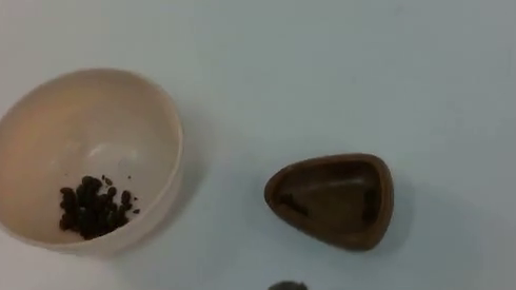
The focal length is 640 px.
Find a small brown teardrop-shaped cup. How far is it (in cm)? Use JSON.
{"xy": [337, 197], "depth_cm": 48.7}
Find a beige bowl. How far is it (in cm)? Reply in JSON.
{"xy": [96, 123], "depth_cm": 52.2}
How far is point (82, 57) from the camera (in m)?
0.595
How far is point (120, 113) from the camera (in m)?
0.517
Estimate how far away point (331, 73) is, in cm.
55.8
